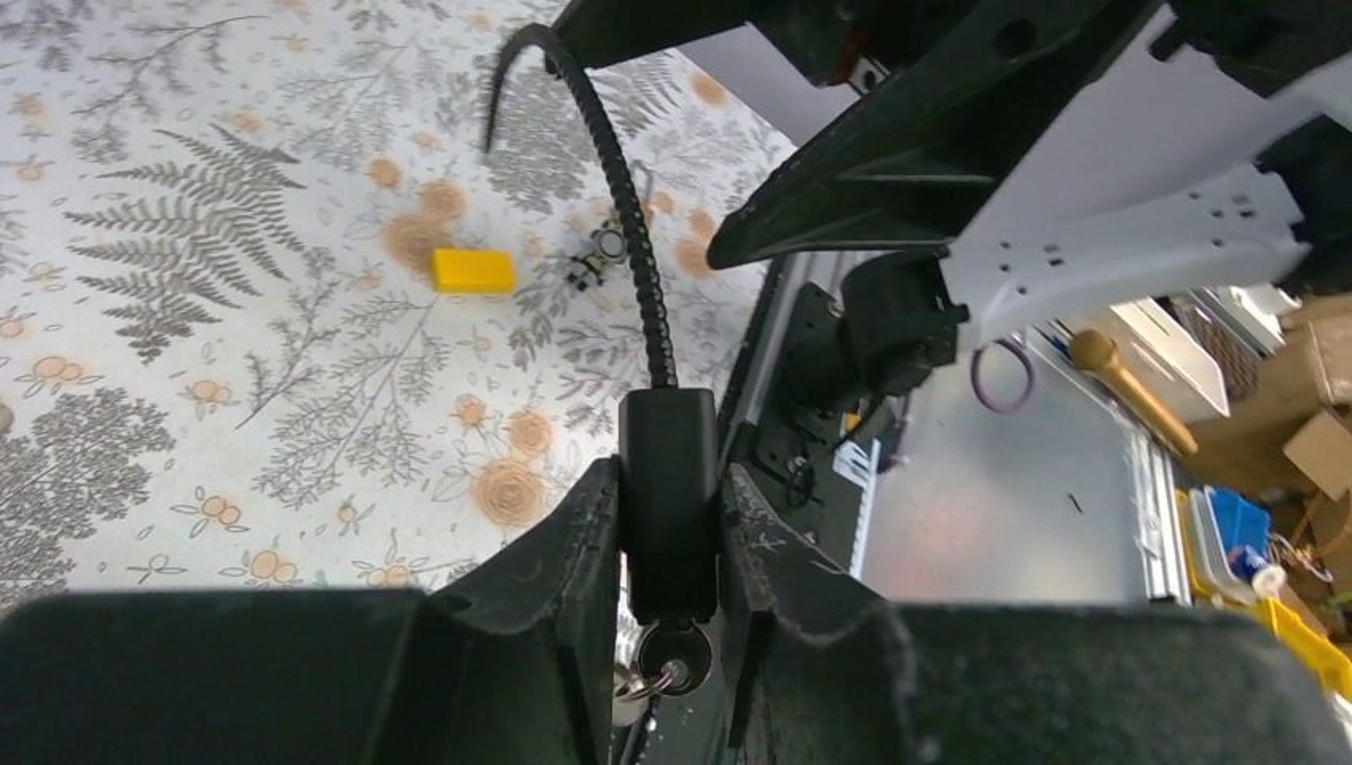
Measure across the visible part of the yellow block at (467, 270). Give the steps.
Real size ≈ 5.1 cm
Opposite edges: (432, 270), (514, 270)
Size in the image = 514 - 432 = 82 px
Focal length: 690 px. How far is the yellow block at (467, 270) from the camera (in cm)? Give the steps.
Distance = focal length * real size / size in the image = 690 * 5.1 / 82 = 42.9 cm
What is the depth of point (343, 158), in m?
0.436
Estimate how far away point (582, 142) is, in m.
0.554
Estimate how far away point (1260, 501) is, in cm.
287.0
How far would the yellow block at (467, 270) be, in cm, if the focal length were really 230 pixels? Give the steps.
Distance = focal length * real size / size in the image = 230 * 5.1 / 82 = 14.3 cm
